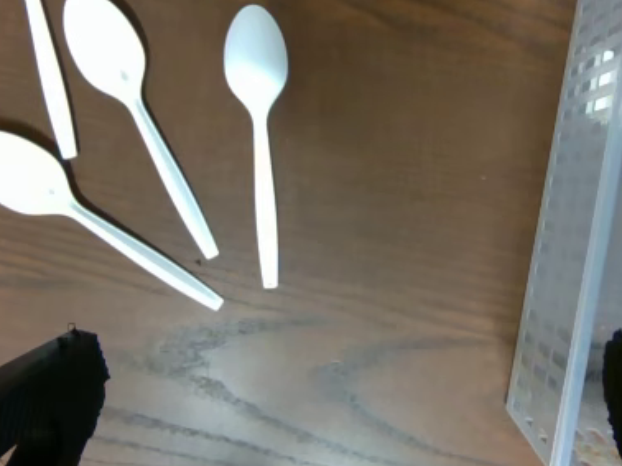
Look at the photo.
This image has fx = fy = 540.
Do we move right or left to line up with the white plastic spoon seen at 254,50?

Left

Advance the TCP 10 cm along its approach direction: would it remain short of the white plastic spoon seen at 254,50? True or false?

True

